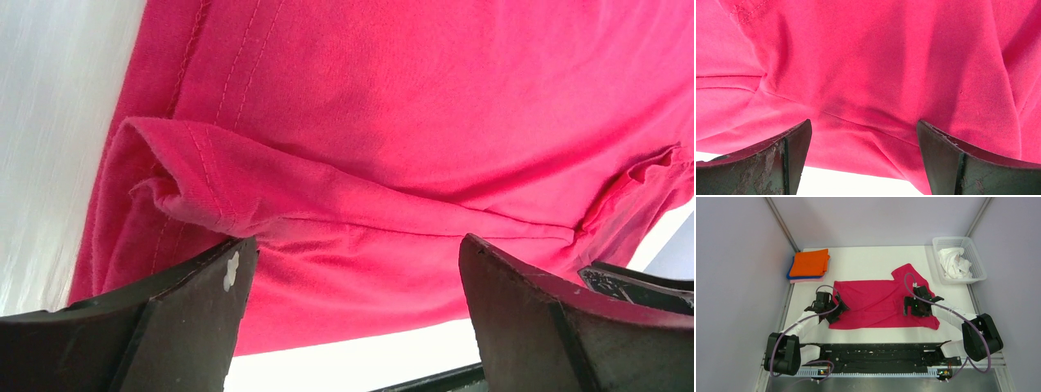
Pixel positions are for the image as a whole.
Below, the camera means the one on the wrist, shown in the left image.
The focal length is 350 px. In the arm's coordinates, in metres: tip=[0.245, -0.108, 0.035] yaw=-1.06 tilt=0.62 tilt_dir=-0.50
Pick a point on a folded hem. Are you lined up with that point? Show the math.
Folded hem: at (246, 187)
Spot straight below the gripper: (330, 218)
Offset right in the image ≈ -0.035 m
Offset up in the image ≈ 0.029 m
Image right, in the arm's axes = (cos(yaw), sin(yaw)) = (cos(-1.06), sin(-1.06)) = (0.489, -0.872)
Image up, in the arm's axes = (-sin(yaw), cos(yaw)) = (0.872, 0.489)
Move = offset right × image right + offset up × image up = -0.035 × (0.489, -0.872) + 0.029 × (0.872, 0.489) = (0.008, 0.045) m
Goal = tip + move = (0.245, -0.108) + (0.008, 0.045) = (0.253, -0.063) m
Distance to move = √(0.008² + 0.045²) = 0.046 m
Lined up (within 0.02 m)? 0.046 ≥ 0.02, so no
